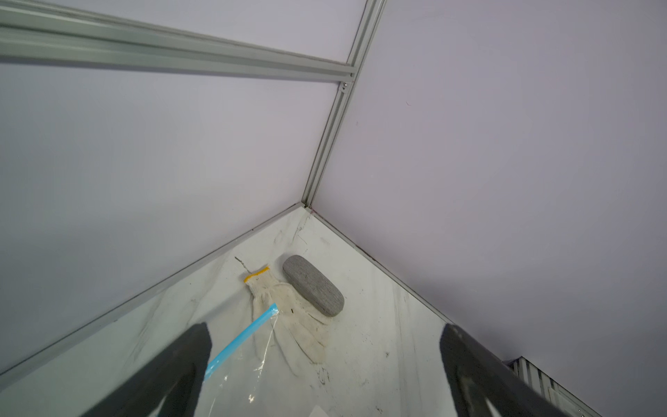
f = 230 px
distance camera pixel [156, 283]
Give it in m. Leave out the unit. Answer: 0.451
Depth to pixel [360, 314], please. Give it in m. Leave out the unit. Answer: 0.546
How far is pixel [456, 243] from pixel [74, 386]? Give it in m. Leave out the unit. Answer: 0.744
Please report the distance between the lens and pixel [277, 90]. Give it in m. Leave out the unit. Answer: 0.441
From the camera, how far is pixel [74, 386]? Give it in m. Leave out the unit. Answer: 0.313
